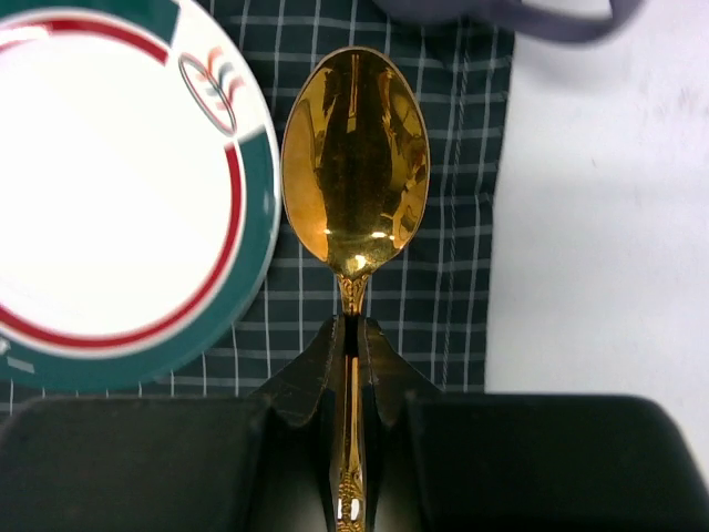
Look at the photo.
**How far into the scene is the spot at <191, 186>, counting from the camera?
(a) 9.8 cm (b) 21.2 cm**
b

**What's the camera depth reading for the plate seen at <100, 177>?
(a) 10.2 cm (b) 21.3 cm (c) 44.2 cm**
b

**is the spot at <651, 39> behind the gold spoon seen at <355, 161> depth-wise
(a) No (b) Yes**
b

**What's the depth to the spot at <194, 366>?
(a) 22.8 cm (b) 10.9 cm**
a

